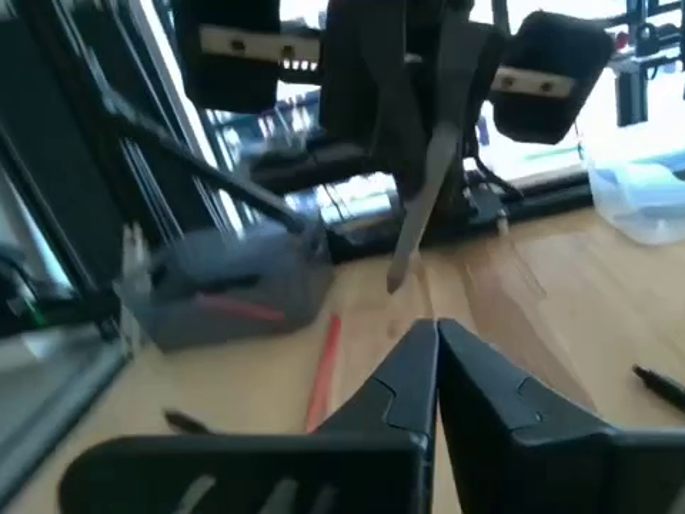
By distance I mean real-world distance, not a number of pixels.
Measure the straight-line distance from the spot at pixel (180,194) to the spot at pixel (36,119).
2522 mm
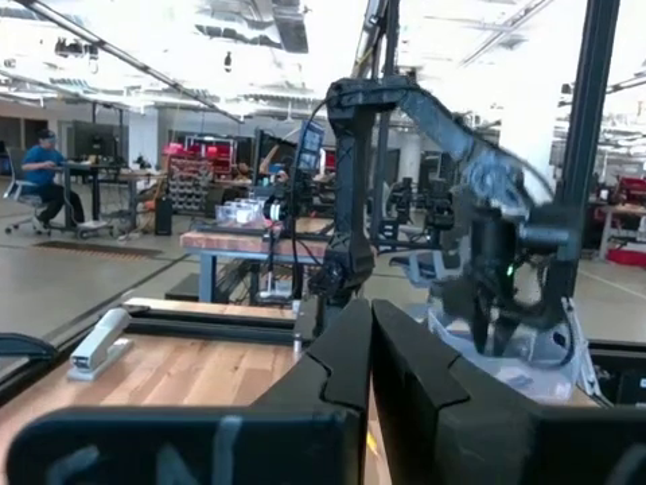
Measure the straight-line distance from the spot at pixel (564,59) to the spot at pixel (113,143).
5023 mm
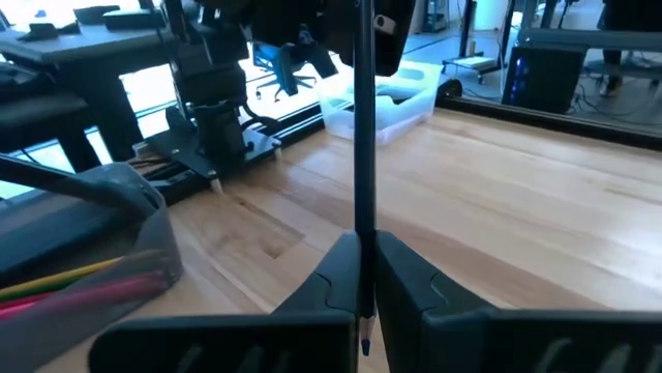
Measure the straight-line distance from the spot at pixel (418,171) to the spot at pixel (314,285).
396 mm
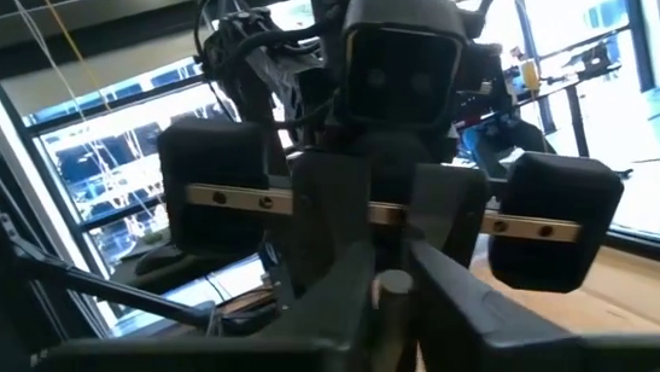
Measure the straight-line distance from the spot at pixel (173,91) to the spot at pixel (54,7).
1038 mm
